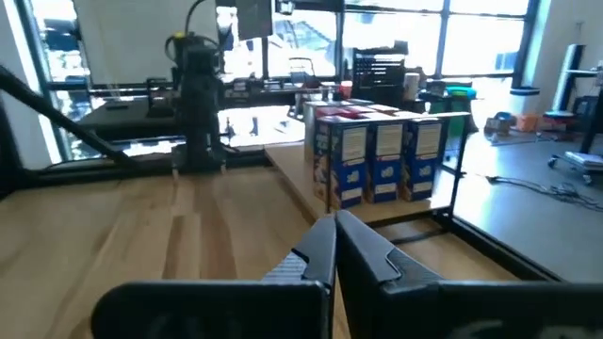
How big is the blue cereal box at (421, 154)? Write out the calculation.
Physical span ~ 12.3 cm
Edges: (420, 200), (423, 118)
Span in the image = sqrt((423 - 420)**2 + (200 - 118)**2) = 82 px
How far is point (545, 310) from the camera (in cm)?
3.5
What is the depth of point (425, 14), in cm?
378.2
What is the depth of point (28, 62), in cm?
284.2
